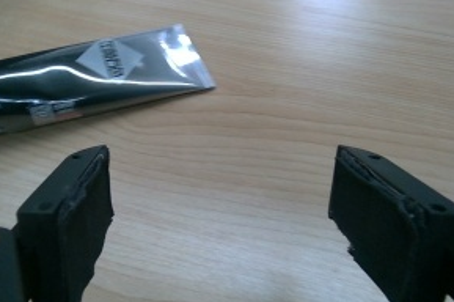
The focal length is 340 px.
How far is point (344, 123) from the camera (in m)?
0.187
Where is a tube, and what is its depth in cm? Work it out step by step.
Pixel: (71, 79)
Endpoints: (67, 46), (82, 116)
Size in pixels = sqrt((82 - 67)**2 + (116 - 46)**2) = 72 px
Physical size ~ 4.3 cm
Distance = focal length * physical size / size in pixels = 340 * 4.3 / 72 = 20.3 cm
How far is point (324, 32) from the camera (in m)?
0.231
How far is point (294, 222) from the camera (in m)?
0.158
